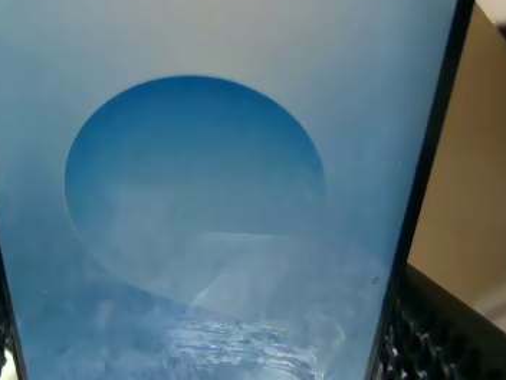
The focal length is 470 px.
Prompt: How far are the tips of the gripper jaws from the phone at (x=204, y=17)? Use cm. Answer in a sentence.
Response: Distance from the claw tips to the phone at (x=204, y=17) is estimated at 5.6 centimetres.

